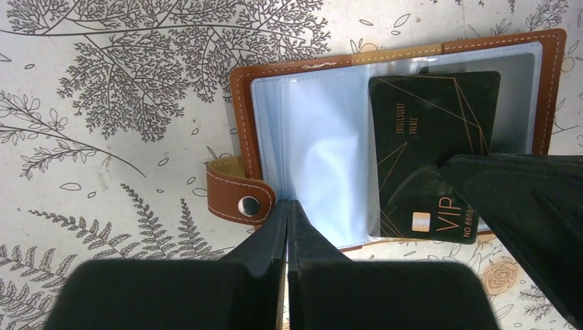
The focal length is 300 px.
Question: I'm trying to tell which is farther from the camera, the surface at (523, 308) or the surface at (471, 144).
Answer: the surface at (523, 308)

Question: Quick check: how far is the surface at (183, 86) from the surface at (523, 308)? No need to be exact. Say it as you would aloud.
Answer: ten inches

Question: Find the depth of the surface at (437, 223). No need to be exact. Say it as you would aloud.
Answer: six inches

